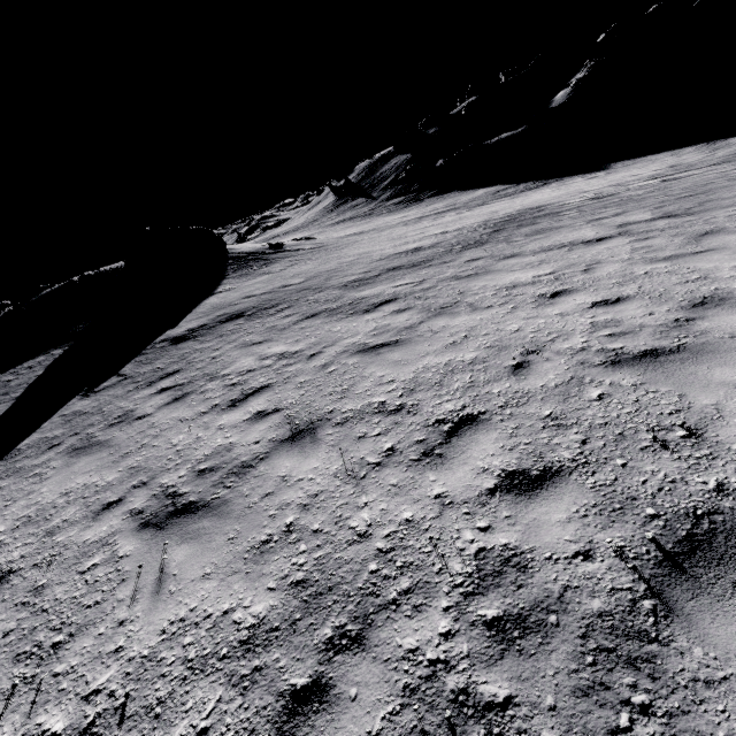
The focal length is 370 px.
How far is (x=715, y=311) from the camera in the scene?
4.79m

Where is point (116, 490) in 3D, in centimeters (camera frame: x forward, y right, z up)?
(531, -363, -177)

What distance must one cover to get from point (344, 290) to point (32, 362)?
14564mm

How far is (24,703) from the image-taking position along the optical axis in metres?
2.89

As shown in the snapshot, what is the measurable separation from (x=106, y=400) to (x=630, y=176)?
2841 centimetres

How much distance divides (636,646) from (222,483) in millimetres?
4231

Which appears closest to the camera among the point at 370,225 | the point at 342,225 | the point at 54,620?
the point at 54,620

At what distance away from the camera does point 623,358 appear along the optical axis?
4395 millimetres

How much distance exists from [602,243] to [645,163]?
2557 cm

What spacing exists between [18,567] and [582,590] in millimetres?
6046

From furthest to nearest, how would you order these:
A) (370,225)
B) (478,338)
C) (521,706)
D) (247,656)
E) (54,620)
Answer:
(370,225), (478,338), (54,620), (247,656), (521,706)

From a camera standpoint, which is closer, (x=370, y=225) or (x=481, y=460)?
(x=481, y=460)

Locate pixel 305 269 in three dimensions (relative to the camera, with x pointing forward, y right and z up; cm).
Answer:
(1809, -308, 483)

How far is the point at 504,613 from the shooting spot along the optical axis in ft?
7.89

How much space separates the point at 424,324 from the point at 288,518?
460cm

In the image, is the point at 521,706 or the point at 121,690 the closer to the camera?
the point at 521,706

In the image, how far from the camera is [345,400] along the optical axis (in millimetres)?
5520

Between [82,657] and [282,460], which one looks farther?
[282,460]

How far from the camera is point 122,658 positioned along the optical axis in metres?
2.96

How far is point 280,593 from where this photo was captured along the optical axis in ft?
9.94

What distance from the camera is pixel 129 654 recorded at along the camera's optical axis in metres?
2.97

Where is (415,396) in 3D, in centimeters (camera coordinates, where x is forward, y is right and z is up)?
(503, 65, -39)

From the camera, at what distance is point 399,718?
210 cm
